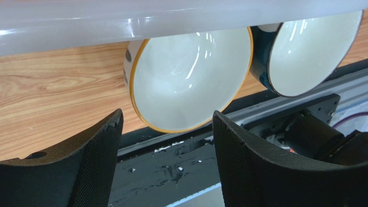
Query: How close are the fingertips to the orange-rimmed bowl at <188, 83>, distance-wise? (Unit: centimetres)
Result: Around 6.3cm to the orange-rimmed bowl at <188, 83>.
